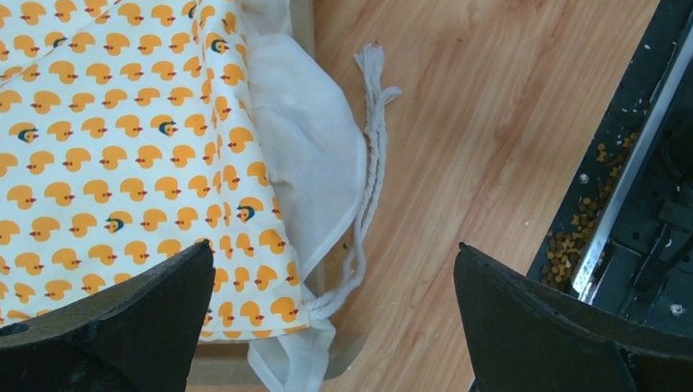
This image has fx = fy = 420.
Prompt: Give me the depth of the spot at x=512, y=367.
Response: Approximately 10.1 cm.

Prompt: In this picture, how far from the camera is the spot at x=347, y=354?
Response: Its depth is about 34.5 cm.

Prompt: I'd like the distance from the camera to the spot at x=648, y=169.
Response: About 36.6 cm.

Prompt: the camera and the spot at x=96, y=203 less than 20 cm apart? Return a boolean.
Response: False

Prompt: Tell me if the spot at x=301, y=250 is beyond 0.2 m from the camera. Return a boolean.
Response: True

